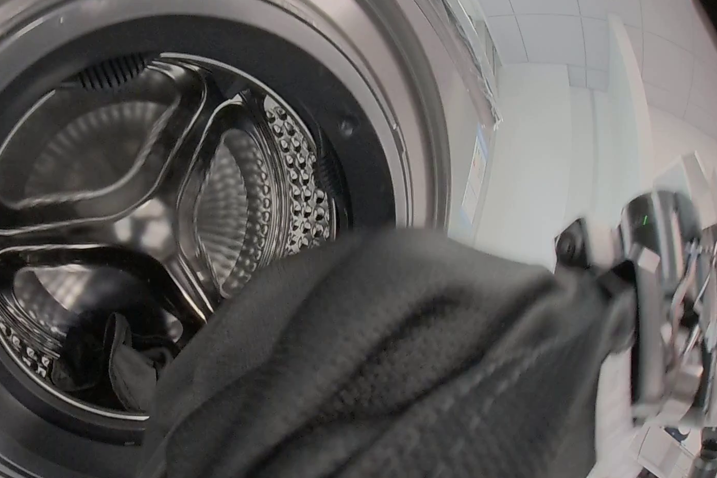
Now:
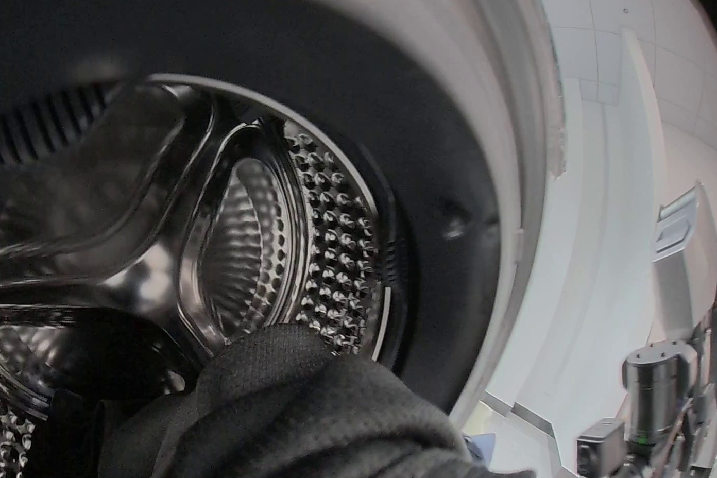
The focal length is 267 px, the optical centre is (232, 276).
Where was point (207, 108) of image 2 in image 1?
[198, 88]
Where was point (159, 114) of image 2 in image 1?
[160, 94]
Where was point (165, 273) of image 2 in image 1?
[165, 222]
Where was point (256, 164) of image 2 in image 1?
[242, 137]
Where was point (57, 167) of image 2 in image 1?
[78, 134]
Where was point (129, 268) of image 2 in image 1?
[135, 213]
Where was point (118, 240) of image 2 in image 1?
[127, 190]
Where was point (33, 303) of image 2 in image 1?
[52, 244]
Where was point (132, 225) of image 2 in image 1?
[138, 178]
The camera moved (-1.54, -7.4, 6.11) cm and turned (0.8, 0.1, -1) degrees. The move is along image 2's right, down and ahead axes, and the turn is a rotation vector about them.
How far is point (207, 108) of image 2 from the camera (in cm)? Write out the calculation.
In image 1: (198, 88)
Lens distortion: too large to triangulate
Depth: about 30.0 cm
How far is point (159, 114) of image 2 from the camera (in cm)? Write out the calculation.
In image 1: (160, 94)
Lens distortion: too large to triangulate
Depth: about 28.0 cm
